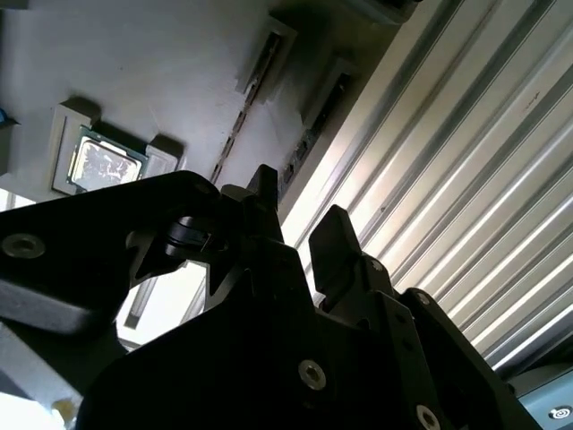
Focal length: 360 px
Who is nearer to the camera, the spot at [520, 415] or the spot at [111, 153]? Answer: spot at [520, 415]
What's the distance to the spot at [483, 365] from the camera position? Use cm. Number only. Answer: 9
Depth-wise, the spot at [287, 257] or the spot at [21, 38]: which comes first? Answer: spot at [287, 257]
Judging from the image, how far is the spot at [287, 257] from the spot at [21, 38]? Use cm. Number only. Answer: 18
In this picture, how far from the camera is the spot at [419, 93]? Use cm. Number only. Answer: 19
